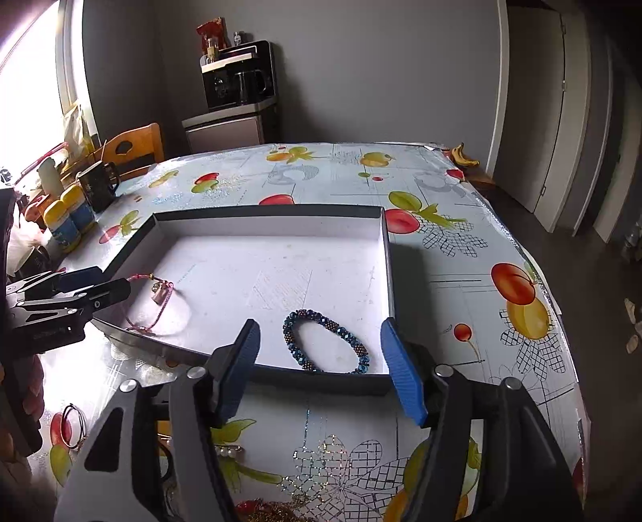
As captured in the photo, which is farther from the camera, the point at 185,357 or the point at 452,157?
the point at 452,157

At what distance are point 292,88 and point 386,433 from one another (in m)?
1.427

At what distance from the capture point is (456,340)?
0.554 feet

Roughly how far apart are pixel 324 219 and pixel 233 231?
111 mm

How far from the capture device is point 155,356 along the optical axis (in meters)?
0.175

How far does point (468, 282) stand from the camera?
20.9cm

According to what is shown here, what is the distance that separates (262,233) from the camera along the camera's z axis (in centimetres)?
27.8

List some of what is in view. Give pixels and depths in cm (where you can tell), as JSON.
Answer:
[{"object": "blue beaded bracelet", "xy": [324, 341]}, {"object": "thin dark hoop", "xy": [74, 425]}, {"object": "pearl pin", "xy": [229, 451], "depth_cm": 11.8}, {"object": "gold chain", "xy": [276, 510]}, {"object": "white floor", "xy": [267, 261], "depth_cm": 24.9}]

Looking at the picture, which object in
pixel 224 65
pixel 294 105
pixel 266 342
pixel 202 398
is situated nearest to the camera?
pixel 202 398

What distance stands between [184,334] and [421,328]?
0.201 m

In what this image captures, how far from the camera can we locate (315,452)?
122 millimetres

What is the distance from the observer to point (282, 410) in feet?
0.474

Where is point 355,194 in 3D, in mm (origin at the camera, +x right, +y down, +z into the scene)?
(55, -100, 343)

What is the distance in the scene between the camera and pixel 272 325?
0.192m

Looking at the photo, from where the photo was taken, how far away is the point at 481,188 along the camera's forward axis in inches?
37.92

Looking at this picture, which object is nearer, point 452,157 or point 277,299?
point 277,299

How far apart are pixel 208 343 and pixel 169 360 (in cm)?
4.2

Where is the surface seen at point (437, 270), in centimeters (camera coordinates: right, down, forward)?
(11.9, 0.7, 22.4)
